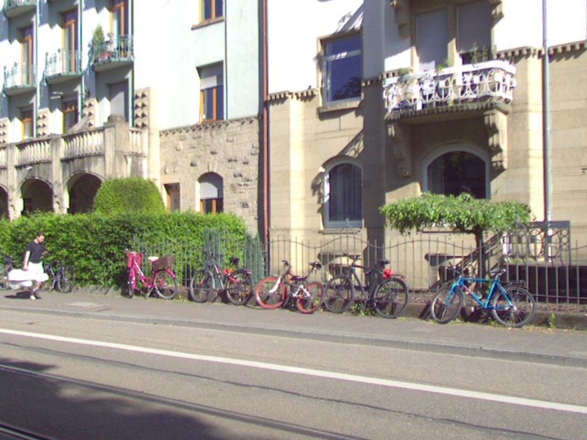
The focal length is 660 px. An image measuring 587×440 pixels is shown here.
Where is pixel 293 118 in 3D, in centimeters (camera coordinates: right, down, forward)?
(-3, -302, 2038)

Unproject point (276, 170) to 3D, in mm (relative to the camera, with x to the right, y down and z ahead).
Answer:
(-543, -1504, 20589)

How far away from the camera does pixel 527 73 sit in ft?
53.8

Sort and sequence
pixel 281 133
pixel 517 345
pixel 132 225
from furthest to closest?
1. pixel 281 133
2. pixel 132 225
3. pixel 517 345

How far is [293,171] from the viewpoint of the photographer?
2038 centimetres

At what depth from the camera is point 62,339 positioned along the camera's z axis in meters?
10.0

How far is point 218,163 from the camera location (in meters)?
22.2

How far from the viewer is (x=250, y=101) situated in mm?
21443

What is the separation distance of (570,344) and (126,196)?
12153 millimetres

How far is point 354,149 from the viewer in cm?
1934

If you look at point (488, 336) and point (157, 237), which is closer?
point (488, 336)

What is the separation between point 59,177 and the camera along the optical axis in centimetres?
2389

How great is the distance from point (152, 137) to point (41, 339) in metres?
14.5

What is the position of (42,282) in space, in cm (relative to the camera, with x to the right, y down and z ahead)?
(-610, 147, 1550)

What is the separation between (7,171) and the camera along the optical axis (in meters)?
25.8

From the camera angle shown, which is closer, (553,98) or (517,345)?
(517,345)

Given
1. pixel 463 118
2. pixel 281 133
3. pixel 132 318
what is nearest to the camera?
pixel 132 318

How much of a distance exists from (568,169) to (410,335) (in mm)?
8319

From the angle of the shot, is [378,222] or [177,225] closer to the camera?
[177,225]

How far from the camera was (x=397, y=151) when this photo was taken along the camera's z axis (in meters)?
17.6

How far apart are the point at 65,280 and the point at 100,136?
9.24m

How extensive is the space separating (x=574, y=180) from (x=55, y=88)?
20160mm

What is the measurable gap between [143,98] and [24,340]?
1512cm
